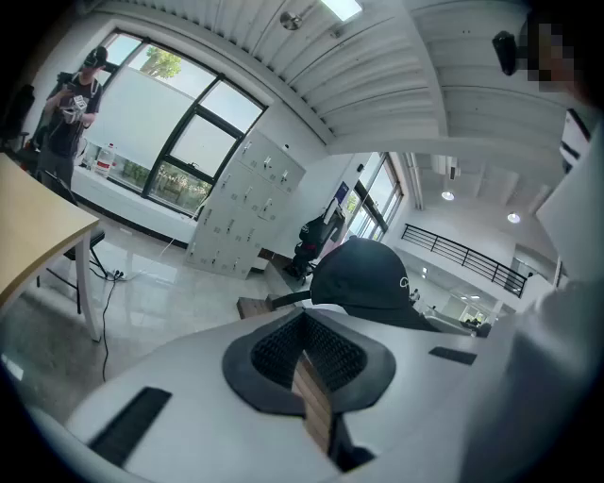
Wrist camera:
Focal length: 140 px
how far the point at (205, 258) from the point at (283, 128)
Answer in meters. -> 2.24m.
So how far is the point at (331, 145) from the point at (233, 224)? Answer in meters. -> 2.16m.
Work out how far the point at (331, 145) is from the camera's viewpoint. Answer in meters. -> 2.30m.
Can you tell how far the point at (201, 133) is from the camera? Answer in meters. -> 1.54m.
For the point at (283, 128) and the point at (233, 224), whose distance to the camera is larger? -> The point at (283, 128).
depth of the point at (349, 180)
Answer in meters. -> 3.09m.
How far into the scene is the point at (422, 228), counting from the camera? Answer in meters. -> 5.54m.
